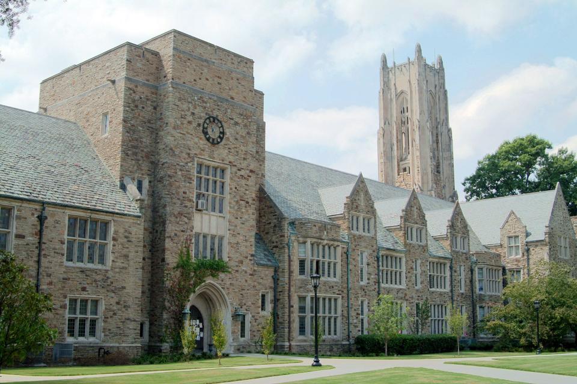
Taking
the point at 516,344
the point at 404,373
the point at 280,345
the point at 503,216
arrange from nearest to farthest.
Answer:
the point at 404,373
the point at 280,345
the point at 516,344
the point at 503,216

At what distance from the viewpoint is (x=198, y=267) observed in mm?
31719

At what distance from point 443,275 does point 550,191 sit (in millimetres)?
15296

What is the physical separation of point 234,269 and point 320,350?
276 inches

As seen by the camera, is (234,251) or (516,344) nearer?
(234,251)

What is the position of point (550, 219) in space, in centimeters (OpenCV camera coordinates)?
(2104, 225, 5444)

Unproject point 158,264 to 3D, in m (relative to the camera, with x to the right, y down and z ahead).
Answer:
(-5.99, 3.38, 31.31)

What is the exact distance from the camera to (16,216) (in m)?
25.5

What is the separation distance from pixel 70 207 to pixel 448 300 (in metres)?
30.7

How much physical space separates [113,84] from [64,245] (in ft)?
31.0

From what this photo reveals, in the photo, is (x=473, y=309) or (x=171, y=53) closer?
(x=171, y=53)

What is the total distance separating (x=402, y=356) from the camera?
37156mm

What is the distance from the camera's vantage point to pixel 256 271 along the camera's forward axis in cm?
3556

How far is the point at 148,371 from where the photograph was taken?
23.4m

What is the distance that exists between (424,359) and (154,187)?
52.4ft

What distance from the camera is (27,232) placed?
25.8 meters

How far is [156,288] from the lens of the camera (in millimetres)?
31250

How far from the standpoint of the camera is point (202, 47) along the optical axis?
3428 cm

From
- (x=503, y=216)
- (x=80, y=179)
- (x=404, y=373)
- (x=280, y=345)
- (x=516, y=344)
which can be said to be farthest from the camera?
(x=503, y=216)

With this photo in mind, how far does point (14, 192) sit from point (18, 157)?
9.96ft

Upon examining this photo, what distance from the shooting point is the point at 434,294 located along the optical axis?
47.8 m

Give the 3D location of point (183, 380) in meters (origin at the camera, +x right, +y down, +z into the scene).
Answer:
(-2.97, 5.35, 19.17)

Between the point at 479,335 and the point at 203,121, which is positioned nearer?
the point at 203,121
